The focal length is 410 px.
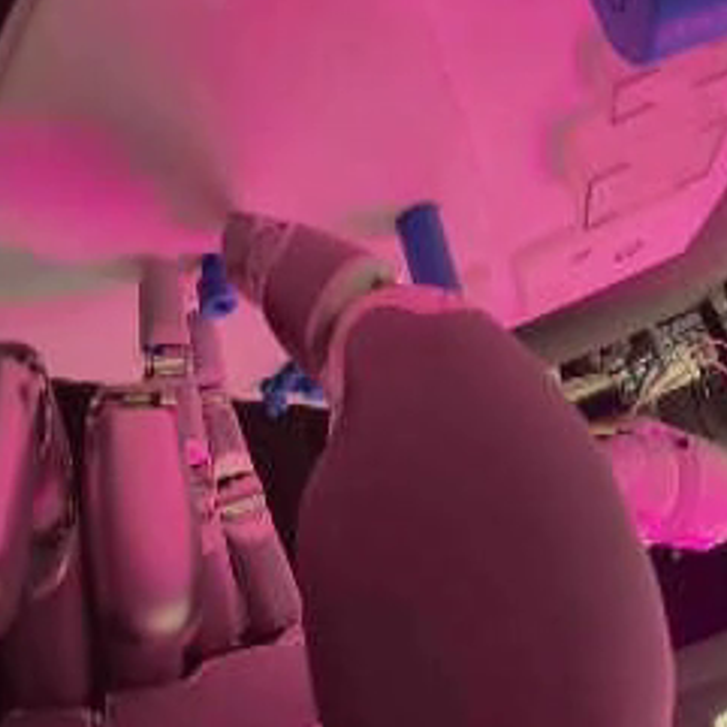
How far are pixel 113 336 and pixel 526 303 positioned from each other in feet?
0.924

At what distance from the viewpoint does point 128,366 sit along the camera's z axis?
196mm

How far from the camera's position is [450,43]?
96 millimetres

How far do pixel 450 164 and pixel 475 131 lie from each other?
15 millimetres

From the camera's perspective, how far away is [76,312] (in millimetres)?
137

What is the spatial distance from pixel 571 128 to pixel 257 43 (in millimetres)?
118

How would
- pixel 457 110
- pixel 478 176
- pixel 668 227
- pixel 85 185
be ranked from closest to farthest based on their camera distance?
pixel 85 185, pixel 457 110, pixel 478 176, pixel 668 227

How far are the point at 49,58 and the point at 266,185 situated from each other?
0.071m

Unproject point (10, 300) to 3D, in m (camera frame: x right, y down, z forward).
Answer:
(-0.125, -0.021, 0.110)

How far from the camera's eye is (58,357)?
0.158m

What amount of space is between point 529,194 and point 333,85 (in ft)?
0.370

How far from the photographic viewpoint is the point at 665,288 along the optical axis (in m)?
0.427

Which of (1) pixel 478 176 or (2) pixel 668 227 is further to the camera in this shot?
(2) pixel 668 227

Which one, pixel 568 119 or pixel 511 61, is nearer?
pixel 511 61

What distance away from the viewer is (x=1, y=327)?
0.388 feet

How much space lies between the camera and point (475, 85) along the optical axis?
0.364 ft

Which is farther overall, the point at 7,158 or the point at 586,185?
the point at 586,185

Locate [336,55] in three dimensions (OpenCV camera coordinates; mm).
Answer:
(-5, -60, 89)

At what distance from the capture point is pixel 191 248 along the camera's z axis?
5.26 inches

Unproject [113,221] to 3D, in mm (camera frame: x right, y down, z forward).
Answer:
(-75, -36, 107)

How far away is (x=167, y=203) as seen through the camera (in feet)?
0.363

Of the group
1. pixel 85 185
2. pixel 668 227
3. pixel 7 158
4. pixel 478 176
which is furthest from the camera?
pixel 668 227

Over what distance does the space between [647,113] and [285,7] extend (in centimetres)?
12.6
